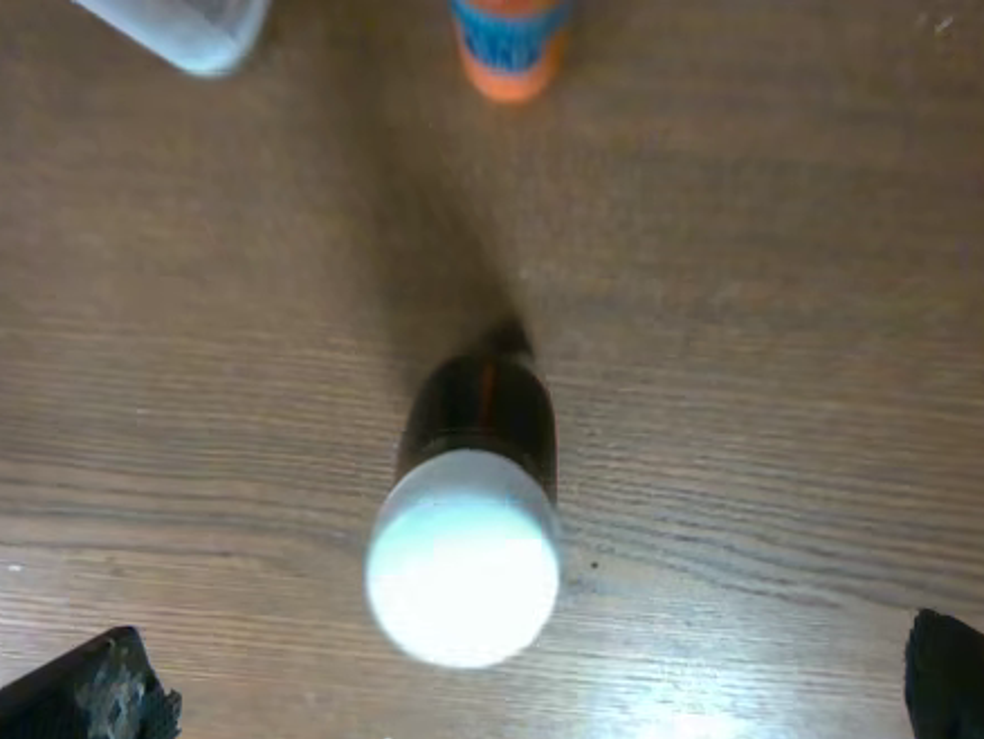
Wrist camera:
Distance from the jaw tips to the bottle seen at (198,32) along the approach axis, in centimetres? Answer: 12.7 cm
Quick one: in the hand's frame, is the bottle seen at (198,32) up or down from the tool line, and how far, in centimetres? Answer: 8.0 cm up
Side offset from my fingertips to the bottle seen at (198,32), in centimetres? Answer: 7.5 cm left
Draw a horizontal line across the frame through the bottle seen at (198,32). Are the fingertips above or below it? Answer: below
